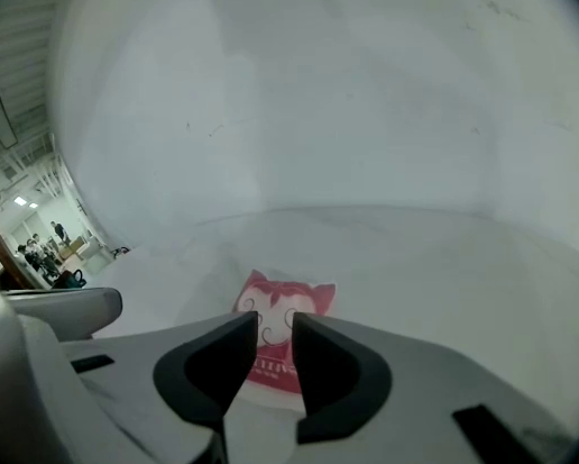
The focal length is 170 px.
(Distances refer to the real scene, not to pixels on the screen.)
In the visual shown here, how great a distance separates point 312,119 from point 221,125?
0.164 meters

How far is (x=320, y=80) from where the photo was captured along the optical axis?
0.174 m

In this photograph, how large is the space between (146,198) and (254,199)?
47.4 centimetres

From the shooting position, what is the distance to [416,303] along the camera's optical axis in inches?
5.30

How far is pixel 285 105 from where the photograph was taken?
0.209m

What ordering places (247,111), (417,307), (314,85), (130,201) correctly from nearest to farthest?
(417,307) → (314,85) → (247,111) → (130,201)

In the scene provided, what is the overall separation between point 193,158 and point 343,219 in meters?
0.335

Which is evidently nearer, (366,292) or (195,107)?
(366,292)

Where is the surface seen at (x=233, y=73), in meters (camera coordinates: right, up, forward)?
(-0.083, 0.247, 0.191)

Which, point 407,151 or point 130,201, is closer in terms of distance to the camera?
point 407,151

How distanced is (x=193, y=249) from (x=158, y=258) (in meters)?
0.087

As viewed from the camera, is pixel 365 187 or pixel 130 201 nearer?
pixel 365 187

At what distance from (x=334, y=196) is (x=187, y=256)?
27.8cm

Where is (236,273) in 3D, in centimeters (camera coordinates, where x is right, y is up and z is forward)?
(-7.1, -5.6, 21.5)

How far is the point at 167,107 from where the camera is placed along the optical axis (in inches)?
9.96

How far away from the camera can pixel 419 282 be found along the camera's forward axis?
0.150 meters

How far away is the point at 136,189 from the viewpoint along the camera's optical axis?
0.478 meters

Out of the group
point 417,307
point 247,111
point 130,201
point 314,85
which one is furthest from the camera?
point 130,201

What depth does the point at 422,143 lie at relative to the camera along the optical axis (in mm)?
180

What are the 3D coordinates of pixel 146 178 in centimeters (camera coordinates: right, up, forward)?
(-45.8, 17.1, 41.6)

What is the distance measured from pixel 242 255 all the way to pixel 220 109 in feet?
0.833

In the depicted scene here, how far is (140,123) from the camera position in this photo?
294 mm

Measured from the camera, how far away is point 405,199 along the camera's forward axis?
23.7cm
